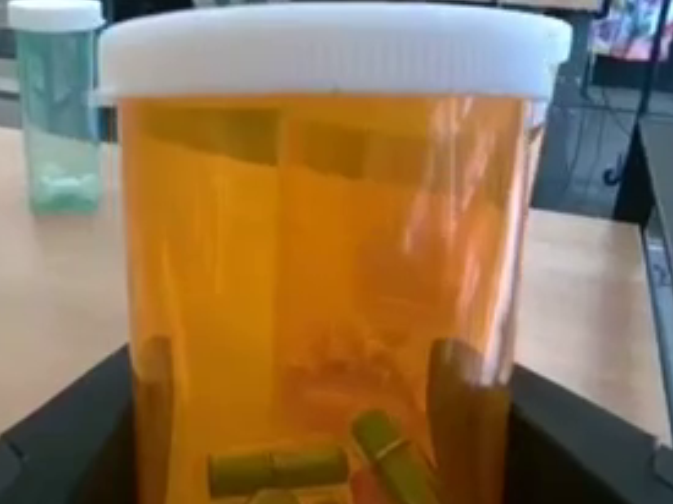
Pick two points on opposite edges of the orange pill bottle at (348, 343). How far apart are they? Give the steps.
True size ~ 3.9 cm
Edges: (130, 343), (512, 343)
Size in the image = 512 - 130 = 382 px
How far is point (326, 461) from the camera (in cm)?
7.3
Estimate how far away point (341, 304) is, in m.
0.072
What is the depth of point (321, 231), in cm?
7.0
